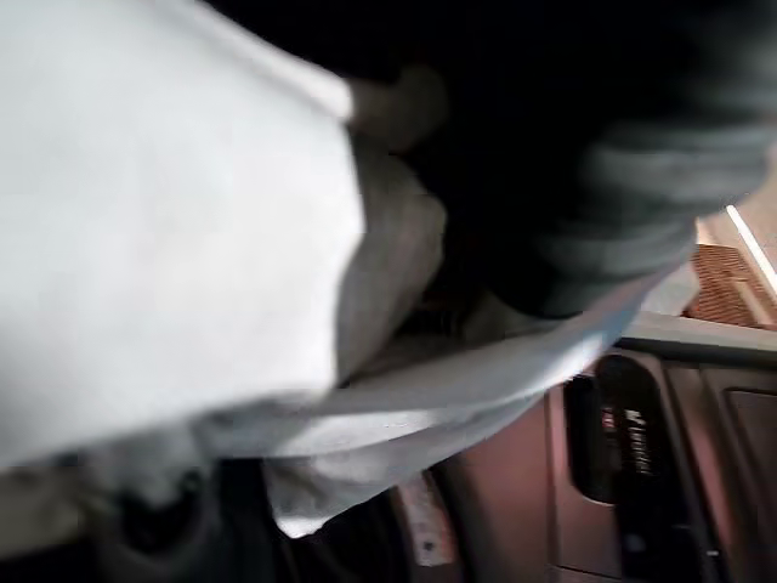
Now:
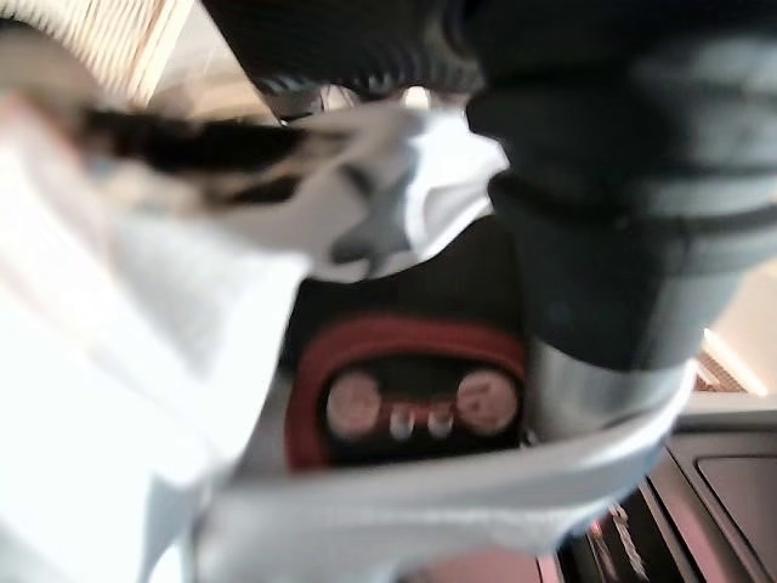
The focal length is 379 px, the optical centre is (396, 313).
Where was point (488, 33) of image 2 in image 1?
on the gripper
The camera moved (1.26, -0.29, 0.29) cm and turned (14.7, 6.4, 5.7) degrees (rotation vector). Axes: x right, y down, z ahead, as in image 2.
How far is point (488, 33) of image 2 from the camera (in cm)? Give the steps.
Match in image 1: it moves with the camera, so can't triangulate
Estimated depth ≈ 5.4 cm
